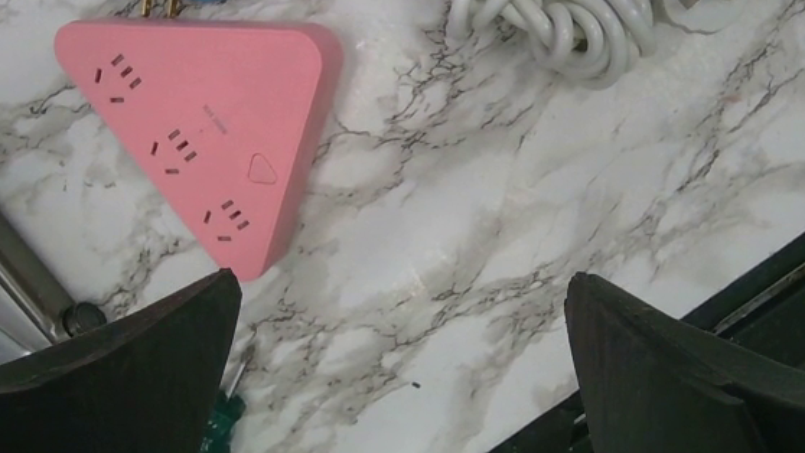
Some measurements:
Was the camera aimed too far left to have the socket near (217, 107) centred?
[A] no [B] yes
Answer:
[A]
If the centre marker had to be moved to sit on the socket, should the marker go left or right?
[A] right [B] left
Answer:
[B]
